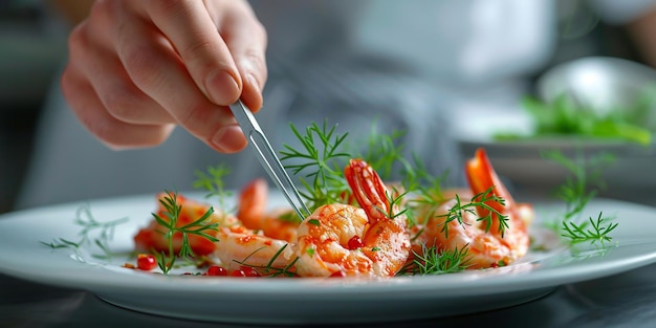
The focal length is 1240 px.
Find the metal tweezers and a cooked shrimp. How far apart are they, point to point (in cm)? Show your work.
Metal tweezers: at (268, 157), depth ≈ 52.1 cm
Cooked shrimp: at (476, 228), depth ≈ 52.8 cm
Difference in the image plane ≈ 9.3 cm
Depth difference = 52.8 - 52.1 = 0.7 cm
Straight-line distance = √(difference in the image plane² + depth difference²) = √(9.3² + 0.7²) = 9.3 cm
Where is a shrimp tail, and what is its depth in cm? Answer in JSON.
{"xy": [487, 181], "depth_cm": 56.5}
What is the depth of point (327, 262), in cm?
46.6
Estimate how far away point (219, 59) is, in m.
0.500
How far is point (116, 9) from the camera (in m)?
0.544
